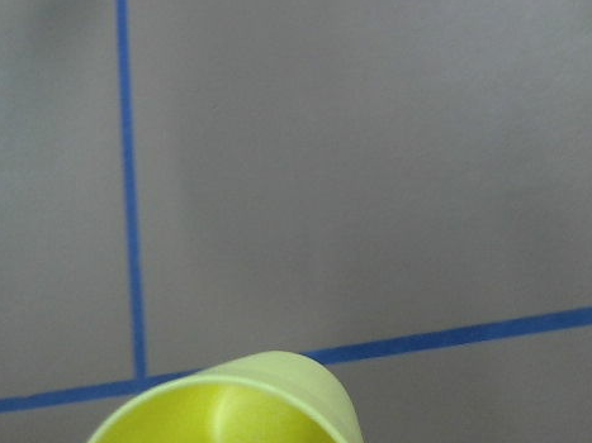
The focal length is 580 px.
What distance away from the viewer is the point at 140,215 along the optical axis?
0.438 meters

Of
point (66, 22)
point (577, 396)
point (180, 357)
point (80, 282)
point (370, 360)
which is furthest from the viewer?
point (66, 22)

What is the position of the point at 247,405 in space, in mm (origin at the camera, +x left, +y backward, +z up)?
(16, -204, -63)

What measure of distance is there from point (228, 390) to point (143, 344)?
9.54 inches

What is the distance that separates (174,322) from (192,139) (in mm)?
132

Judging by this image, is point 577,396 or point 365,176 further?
point 365,176

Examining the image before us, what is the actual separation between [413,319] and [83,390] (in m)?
0.241

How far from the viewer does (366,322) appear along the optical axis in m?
0.373

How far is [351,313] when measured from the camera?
1.237ft

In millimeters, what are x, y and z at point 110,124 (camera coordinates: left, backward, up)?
(144, -460, 76)

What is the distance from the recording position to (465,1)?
384 mm

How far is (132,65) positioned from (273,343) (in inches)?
9.63

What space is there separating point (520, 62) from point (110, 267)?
320mm

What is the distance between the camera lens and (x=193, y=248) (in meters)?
0.420

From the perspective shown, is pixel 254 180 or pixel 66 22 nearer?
pixel 254 180

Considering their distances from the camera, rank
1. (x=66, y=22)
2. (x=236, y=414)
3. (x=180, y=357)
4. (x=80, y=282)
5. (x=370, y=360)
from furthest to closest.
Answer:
1. (x=66, y=22)
2. (x=80, y=282)
3. (x=180, y=357)
4. (x=370, y=360)
5. (x=236, y=414)

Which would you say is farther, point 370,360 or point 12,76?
point 12,76

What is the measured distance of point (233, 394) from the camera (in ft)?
0.648

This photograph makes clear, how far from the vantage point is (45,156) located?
475mm

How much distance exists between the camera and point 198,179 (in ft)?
1.402

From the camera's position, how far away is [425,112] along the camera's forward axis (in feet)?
1.253

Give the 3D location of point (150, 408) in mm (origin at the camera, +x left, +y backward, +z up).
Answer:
(42, -176, -54)

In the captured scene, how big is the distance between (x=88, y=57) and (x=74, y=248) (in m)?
0.157
